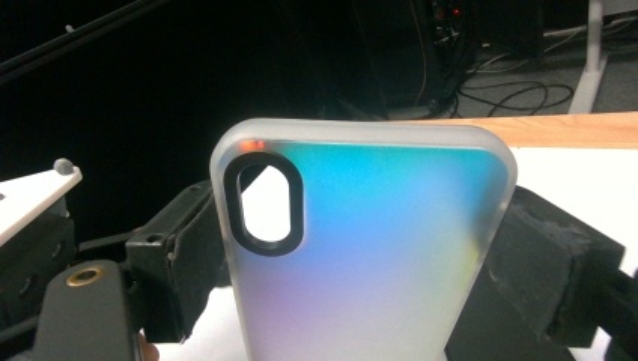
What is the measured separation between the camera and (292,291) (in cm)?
9.0

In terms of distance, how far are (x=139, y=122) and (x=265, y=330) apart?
3.534ft

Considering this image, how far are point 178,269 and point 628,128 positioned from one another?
48.5 centimetres

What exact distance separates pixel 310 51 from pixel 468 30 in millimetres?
973

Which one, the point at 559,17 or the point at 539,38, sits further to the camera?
the point at 559,17

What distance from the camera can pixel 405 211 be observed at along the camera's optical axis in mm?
77

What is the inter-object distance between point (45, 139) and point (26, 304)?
0.939 metres

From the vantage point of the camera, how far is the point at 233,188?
76 millimetres

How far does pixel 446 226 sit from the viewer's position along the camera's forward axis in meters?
0.079

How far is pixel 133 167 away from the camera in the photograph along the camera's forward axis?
3.278 ft

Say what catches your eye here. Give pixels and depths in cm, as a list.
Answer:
- frosted phone case (361, 248): 8.3 cm

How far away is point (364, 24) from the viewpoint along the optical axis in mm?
1390

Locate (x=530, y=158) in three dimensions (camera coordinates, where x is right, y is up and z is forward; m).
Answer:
(0.238, 0.023, 0.365)

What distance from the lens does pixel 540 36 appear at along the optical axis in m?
1.388

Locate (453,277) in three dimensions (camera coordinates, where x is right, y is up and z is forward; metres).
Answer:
(0.036, -0.026, 0.087)

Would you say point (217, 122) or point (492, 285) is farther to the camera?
point (217, 122)

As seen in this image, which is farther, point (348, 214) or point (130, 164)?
point (130, 164)

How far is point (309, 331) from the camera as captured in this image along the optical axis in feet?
0.328
